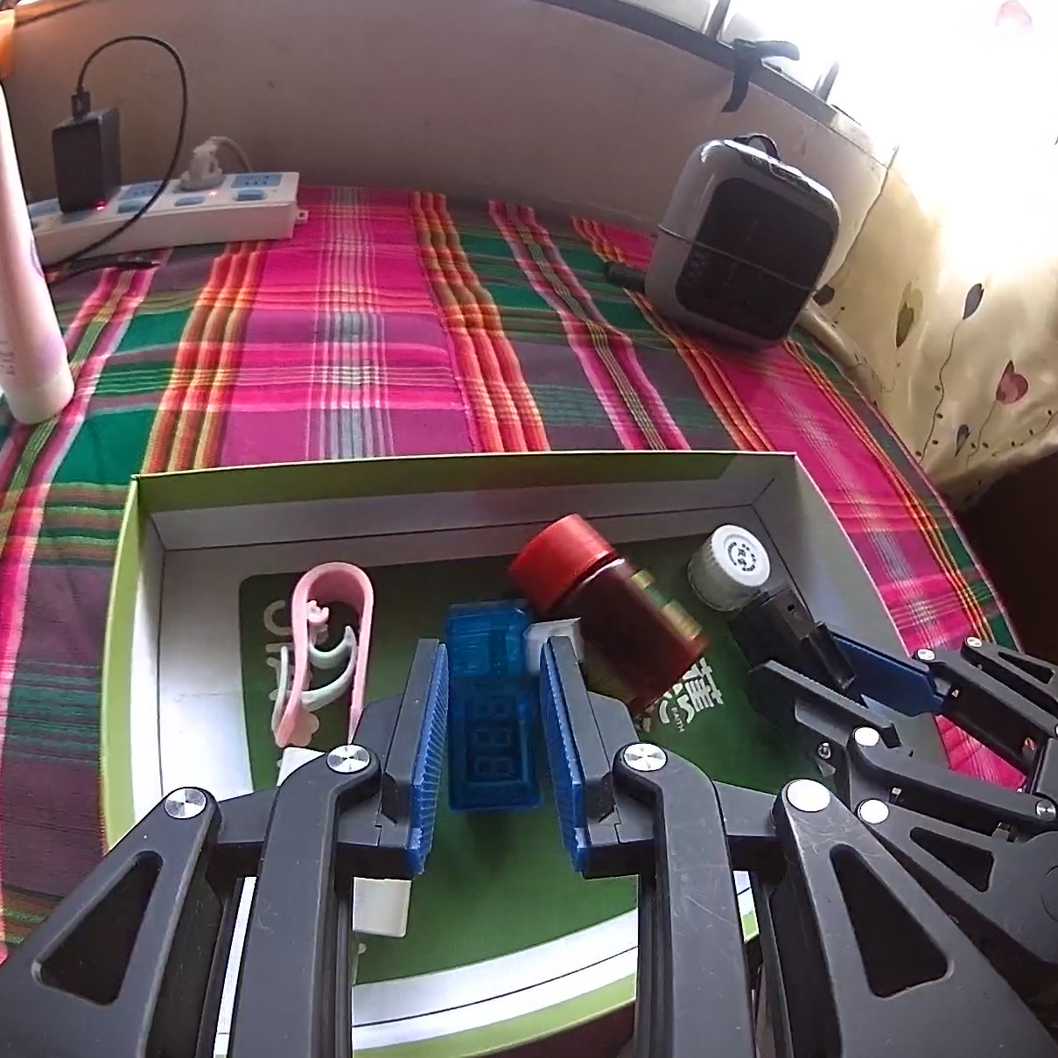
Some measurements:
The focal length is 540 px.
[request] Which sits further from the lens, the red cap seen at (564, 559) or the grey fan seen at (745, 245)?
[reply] the grey fan
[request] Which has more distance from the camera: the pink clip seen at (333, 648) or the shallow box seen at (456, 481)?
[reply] the shallow box
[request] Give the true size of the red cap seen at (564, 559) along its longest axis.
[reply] 2.7 cm
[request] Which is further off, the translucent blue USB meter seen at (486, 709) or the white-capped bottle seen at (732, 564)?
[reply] the white-capped bottle
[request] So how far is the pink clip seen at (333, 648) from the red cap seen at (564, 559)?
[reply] 6.7 cm
